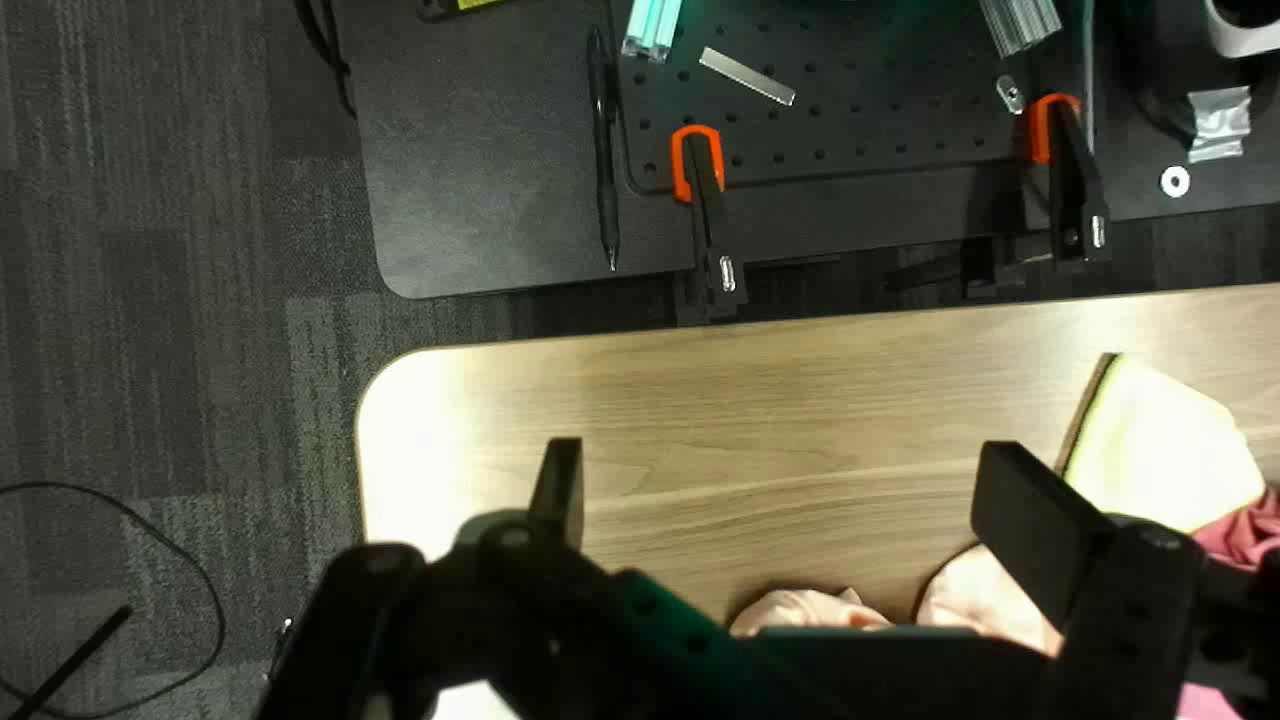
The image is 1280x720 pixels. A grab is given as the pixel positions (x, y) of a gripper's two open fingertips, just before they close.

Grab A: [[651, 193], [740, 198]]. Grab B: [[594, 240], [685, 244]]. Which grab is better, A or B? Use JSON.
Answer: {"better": "A", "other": "finger_hits_object"}

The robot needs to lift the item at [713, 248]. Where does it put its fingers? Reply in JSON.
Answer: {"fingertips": [[671, 221], [735, 216]]}

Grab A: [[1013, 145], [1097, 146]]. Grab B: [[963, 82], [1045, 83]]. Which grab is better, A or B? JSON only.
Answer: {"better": "A", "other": "misses"}

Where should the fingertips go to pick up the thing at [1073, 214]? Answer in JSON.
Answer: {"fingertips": [[1009, 208], [1107, 174]]}

